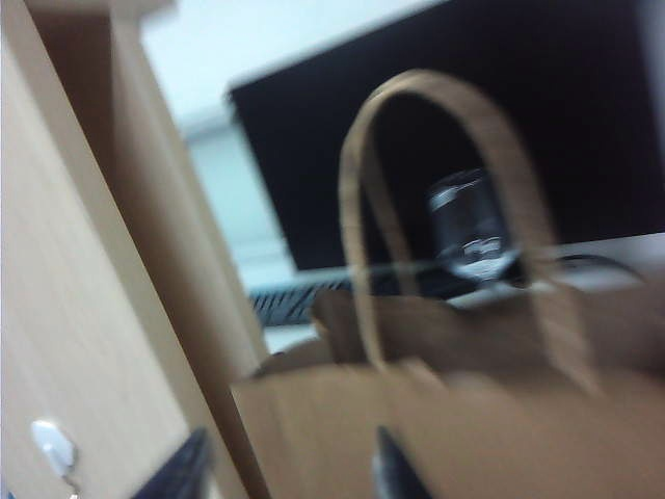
Operator: How much more must the gripper move forward for its fingers to be level with the wooden board at [62, 292] in m?
Robot: Approximately 0.108 metres.
Operator: left or right for the paper bag at [467, 425]
Robot: Right.
Operator: what's the forward distance to the small white hook at [51, 445] from the fingertips along the gripper's pointing direction
(Unit: m)
Robot: Approximately 0.107 metres.
Operator: Suppose you drive the end effector forward by 0.03 metres. Would you still come up short of the paper bag at [467, 425]? Reply YES or NO.
Robot: YES.
Operator: In which direction and by how much should the end effector translate sideways to align with the small white hook at [51, 445] in m?
Robot: Left 0.159 metres.
